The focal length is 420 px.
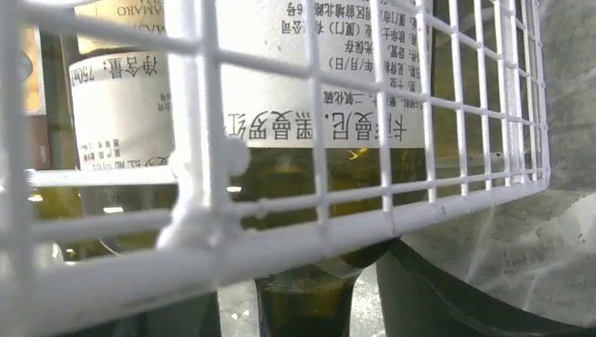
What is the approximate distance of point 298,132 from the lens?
10.0 centimetres

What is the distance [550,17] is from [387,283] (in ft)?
0.31

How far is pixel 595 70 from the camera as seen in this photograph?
11.8cm

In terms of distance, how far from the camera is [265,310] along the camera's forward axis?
0.12 meters

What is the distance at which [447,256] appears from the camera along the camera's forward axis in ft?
0.49

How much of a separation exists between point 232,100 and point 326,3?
0.03 metres

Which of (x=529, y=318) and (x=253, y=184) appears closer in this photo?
(x=529, y=318)

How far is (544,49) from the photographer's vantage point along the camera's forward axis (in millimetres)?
126

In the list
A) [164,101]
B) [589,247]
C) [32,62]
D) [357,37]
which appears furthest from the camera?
[32,62]

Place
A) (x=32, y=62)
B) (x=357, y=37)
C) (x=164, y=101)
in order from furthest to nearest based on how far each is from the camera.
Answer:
(x=32, y=62)
(x=164, y=101)
(x=357, y=37)

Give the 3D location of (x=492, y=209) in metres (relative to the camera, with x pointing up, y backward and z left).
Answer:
(-0.014, -0.138, -0.066)

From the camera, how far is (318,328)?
11.7 centimetres

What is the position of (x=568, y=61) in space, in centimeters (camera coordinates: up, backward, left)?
(3.2, -12.3, -8.1)

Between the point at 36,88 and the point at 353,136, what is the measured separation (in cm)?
18.5

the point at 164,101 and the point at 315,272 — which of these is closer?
the point at 315,272

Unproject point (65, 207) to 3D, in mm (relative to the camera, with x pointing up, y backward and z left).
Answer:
(-21, -220, 123)

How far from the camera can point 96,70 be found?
15.0cm

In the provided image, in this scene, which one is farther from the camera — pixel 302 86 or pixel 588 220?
pixel 588 220

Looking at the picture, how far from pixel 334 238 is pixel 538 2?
0.11 meters

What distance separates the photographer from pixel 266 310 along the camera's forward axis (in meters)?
0.12

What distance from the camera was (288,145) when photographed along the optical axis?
3.98 inches
